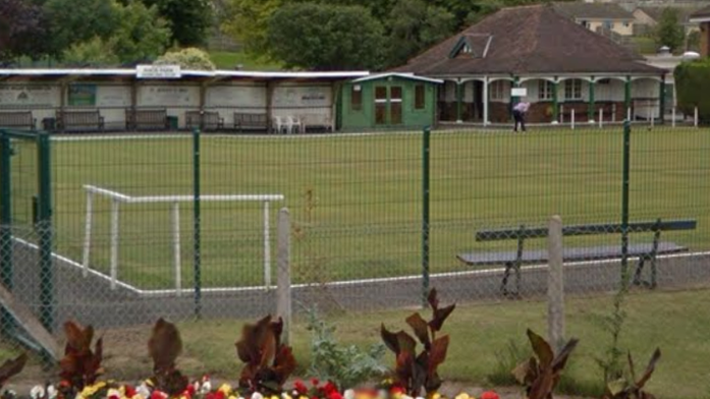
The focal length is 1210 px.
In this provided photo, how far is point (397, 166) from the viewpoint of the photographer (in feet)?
90.0

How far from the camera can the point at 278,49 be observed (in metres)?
68.6

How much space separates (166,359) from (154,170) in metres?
16.7

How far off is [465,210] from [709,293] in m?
6.60

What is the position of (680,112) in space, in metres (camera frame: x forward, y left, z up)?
(57.16, -15.33, 4.10)

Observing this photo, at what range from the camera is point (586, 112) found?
57562mm

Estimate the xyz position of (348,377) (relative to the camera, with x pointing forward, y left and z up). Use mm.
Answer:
(7871, 40, -1149)

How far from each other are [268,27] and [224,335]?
198 ft

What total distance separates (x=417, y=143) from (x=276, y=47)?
1365 inches

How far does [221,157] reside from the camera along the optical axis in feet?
99.1

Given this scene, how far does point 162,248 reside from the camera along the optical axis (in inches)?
622

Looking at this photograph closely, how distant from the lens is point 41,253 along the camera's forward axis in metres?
9.86

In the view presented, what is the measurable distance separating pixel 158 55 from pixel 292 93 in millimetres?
22705

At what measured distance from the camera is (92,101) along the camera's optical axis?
4915 centimetres

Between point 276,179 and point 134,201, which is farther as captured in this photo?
point 276,179

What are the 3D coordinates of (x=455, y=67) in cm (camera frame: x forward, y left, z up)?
(5875, -489, 639)

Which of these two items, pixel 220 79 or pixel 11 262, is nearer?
pixel 11 262

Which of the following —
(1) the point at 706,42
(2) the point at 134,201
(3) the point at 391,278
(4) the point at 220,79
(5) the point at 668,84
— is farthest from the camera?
(1) the point at 706,42

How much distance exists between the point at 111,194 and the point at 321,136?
13.4m

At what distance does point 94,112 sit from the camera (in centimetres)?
4863

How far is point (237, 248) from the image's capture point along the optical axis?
15.8m

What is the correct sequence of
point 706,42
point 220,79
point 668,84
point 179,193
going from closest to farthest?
point 179,193 < point 220,79 < point 668,84 < point 706,42
